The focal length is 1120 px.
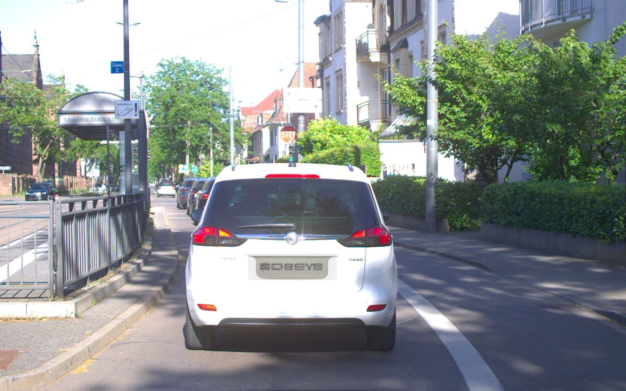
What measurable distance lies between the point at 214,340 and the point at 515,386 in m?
2.53

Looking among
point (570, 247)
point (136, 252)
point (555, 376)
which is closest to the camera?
point (555, 376)

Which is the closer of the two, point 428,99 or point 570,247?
point 570,247

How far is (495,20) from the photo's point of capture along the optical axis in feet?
142

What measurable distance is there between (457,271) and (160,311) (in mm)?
7274

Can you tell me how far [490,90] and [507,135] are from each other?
10.9ft

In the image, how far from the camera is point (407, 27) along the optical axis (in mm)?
56165

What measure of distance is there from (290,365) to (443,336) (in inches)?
85.9

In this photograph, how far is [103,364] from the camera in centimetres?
919

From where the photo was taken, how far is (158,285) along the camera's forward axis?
47.0 feet

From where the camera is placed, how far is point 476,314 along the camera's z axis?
1263 centimetres

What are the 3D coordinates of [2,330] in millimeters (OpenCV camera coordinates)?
(-2836, 1273, 10278)

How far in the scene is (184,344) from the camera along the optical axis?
33.6 ft

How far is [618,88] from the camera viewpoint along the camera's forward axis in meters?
23.0

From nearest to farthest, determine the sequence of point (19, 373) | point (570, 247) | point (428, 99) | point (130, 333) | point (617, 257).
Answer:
point (19, 373), point (130, 333), point (617, 257), point (570, 247), point (428, 99)

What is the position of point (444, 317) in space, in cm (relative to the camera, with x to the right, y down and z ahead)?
(146, 138, 1225)

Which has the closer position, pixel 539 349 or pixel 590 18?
pixel 539 349

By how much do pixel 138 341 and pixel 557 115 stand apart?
1446 centimetres

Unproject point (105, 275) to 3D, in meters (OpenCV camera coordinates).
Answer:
(-2.56, 1.04, 13.93)

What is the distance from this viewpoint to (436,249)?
22835 mm

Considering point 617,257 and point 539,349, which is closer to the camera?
point 539,349

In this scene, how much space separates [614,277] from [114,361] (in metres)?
9.31

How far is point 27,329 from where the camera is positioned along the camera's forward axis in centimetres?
1031
